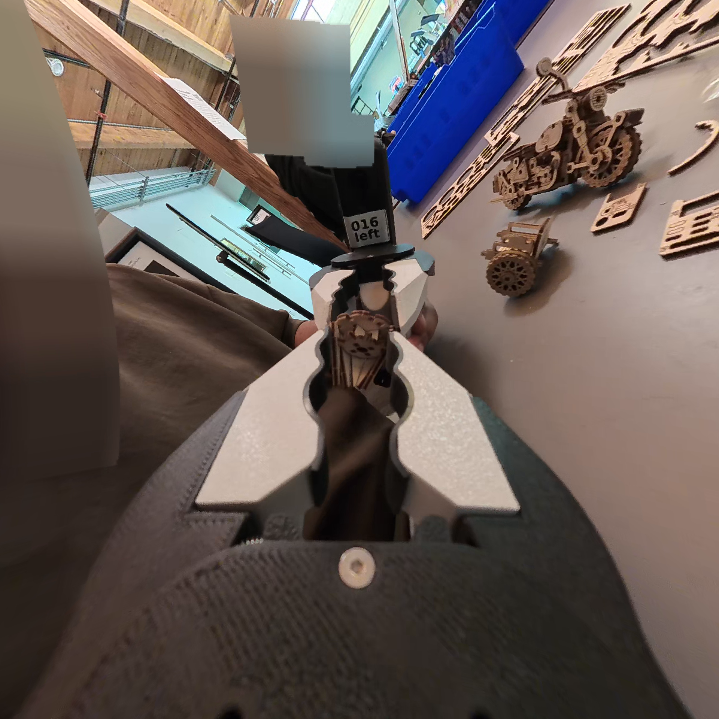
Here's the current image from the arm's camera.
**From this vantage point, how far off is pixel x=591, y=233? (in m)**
0.202

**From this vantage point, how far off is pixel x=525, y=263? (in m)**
0.205

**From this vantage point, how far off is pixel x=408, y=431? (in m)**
0.080

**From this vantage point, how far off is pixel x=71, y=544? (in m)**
0.172

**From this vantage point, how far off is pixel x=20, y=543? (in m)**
0.163

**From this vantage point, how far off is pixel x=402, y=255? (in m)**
0.241

